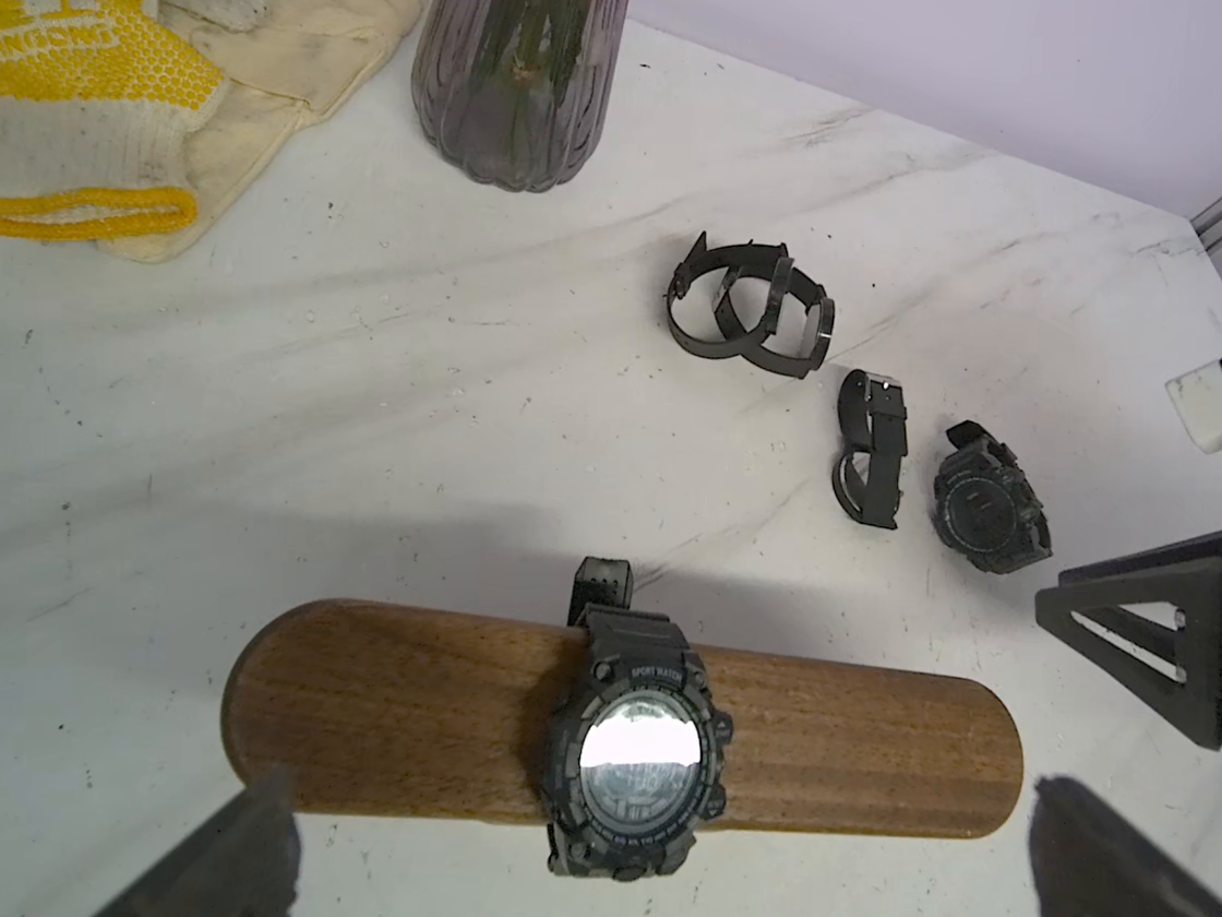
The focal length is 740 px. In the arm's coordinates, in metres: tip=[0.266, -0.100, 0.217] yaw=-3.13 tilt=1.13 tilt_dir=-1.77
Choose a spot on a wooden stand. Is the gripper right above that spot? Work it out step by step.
Wooden stand: at (402, 702)
Spot straight below the gripper: (427, 907)
Gap right in the image ≈ -0.028 m
Gap up in the image ≈ 0.037 m
Image right, in the arm's axes = (cos(yaw), sin(yaw)) = (cos(-3.13), sin(-3.13)) = (-1.000, -0.012)
Image up, in the arm's axes = (-sin(yaw), cos(yaw)) = (0.012, -1.000)
Move = gap right × image right + gap up × image up = -0.028 × (-1.000, -0.012) + 0.037 × (0.012, -1.000) = (0.028, -0.037) m
Goal = tip + move = (0.266, -0.100) + (0.028, -0.037) = (0.294, -0.137) m
Distance to move = √(0.028² + (-0.037)²) = 0.046 m
Lined up (within 0.02 m)? 0.046 ≥ 0.02, so no
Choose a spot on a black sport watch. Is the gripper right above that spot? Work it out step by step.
Black sport watch: at (635, 761)
Spot straight below the gripper: (427, 907)
Gap right in the image ≈ 0.033 m
Gap up in the image ≈ 0.027 m
Image right, in the arm's axes = (cos(yaw), sin(yaw)) = (cos(-3.13), sin(-3.13)) = (-1.000, -0.012)
Image up, in the arm's axes = (-sin(yaw), cos(yaw)) = (0.012, -1.000)
Move = gap right × image right + gap up × image up = 0.033 × (-1.000, -0.012) + 0.027 × (0.012, -1.000) = (-0.033, -0.027) m
Goal = tip + move = (0.266, -0.100) + (-0.033, -0.027) = (0.233, -0.127) m
Distance to move = √((-0.033)² + (-0.027)²) = 0.043 m
Lined up (within 0.02 m)? 0.043 ≥ 0.02, so no
